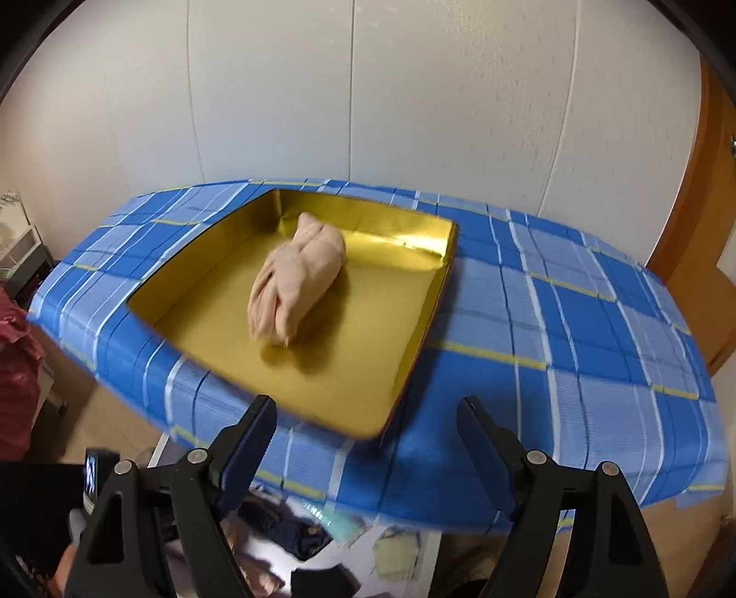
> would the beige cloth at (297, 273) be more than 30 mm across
yes
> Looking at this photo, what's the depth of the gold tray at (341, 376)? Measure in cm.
24.1 cm
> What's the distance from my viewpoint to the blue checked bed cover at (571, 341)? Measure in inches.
10.0 in
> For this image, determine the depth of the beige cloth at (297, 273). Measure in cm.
24.3 cm
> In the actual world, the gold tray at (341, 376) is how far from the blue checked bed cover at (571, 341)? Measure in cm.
25.2 cm
